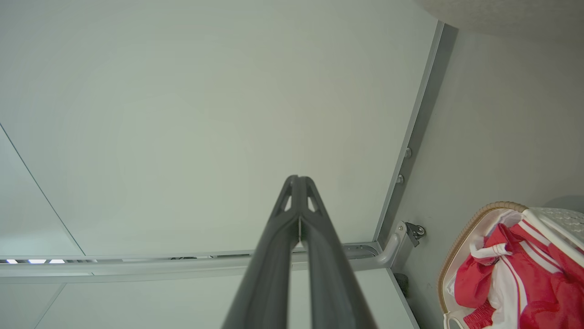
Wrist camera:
### Guess how far the point at (252, 215) is from the lens. Give it in millimeters. Just the number.
810

### Depth of the point at (223, 13) minus depth of the clothing at (515, 274), in millimeters? Just the number.
167

### Find the distance between the point at (146, 139) and the camera. Give it in millimeters. Just the number.
623

### Please tell me whether the point at (221, 135) or the point at (492, 248) is farther from the camera.
point at (221, 135)

### I want to know how far the point at (143, 83) is from the camera. Give it in millimeters. Just the number.
553

### does the camera sit more than 1300mm from the point at (68, 100)
no

